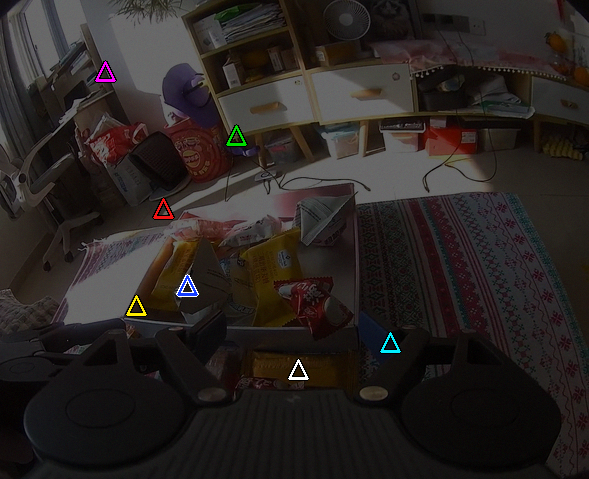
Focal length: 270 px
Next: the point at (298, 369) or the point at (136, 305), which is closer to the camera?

The point at (298, 369)

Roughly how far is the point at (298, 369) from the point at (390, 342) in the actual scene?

13.6 centimeters

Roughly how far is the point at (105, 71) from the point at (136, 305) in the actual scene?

171.3 centimeters

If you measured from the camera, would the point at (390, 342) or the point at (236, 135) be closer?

The point at (390, 342)

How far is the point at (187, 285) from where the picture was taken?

23.2 centimeters

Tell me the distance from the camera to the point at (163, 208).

125.5 centimeters

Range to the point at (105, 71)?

110.6 centimeters

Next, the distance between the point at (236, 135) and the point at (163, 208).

52.3 centimeters

